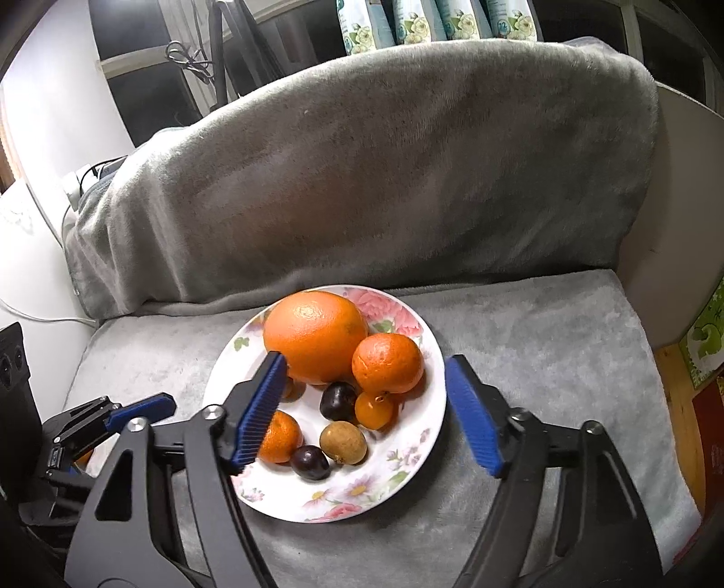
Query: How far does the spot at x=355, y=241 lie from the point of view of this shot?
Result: approximately 223 millimetres
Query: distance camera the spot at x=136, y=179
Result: approximately 194 millimetres
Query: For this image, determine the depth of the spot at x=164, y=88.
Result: approximately 561 millimetres
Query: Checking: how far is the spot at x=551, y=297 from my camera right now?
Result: approximately 189 millimetres
